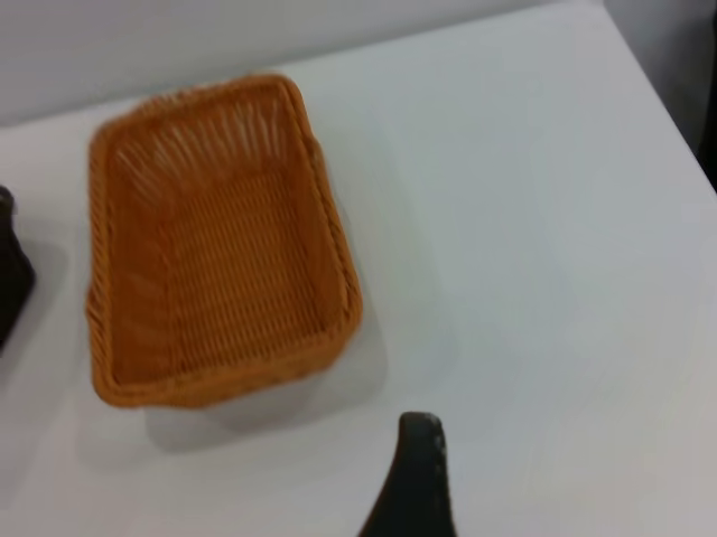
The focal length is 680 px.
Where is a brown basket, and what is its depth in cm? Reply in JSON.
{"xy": [225, 295], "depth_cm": 58.9}
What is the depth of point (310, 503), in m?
0.49
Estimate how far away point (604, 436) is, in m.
0.48
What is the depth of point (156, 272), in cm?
59.7
